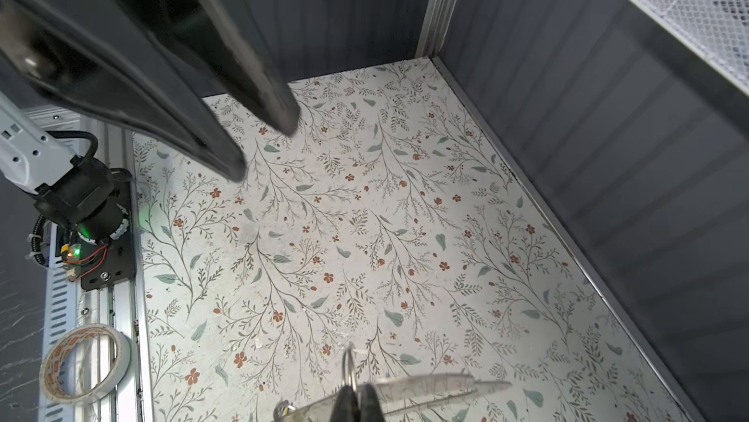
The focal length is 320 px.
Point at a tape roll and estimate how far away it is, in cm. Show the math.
Location: (91, 331)
Edges: (55, 344), (114, 388)
Apparent size = √((114 − 55)² + (388 − 344)²) = 74 px
True size ≈ 9.8 cm
Depth = focal length × true size / apparent size = 320 × 9.8 / 74 = 42.4 cm
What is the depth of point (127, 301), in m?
0.48
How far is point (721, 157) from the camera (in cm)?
40.7
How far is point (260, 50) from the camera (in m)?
0.09
